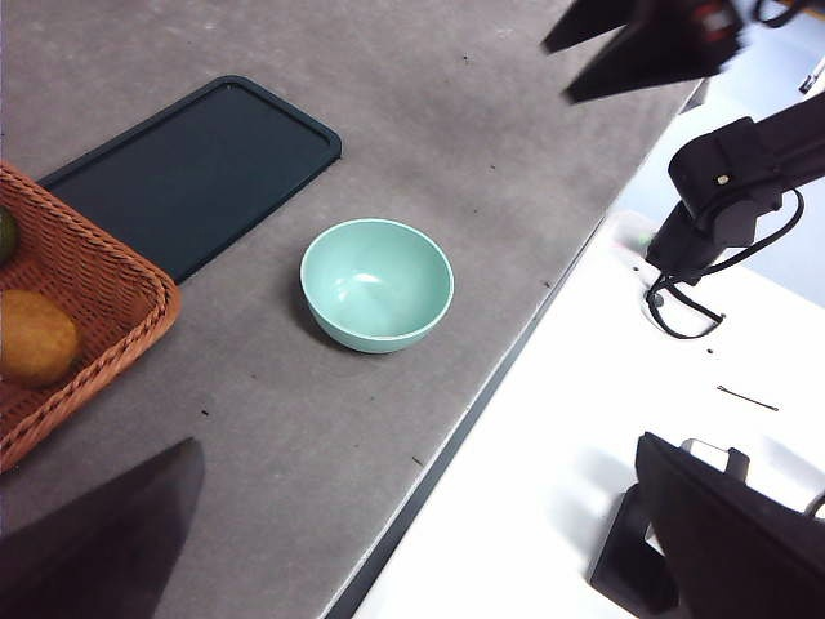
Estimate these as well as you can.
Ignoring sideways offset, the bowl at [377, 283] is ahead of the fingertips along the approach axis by 38.5 centimeters.
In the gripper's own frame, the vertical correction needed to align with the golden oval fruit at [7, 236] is 2.9 centimeters down.
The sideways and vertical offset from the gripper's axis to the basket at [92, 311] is 25.1 centimeters to the left and 8.6 centimeters down.
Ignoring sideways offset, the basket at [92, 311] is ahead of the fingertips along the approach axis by 31.3 centimeters.
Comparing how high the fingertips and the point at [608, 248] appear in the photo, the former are lower.
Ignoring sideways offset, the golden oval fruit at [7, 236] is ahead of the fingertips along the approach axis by 31.9 centimeters.
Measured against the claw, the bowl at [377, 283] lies left.
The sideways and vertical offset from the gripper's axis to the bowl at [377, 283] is 4.1 centimeters to the left and 8.6 centimeters down.
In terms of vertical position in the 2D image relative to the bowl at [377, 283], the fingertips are further down.
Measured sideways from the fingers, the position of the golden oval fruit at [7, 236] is 30.7 centimeters to the left.
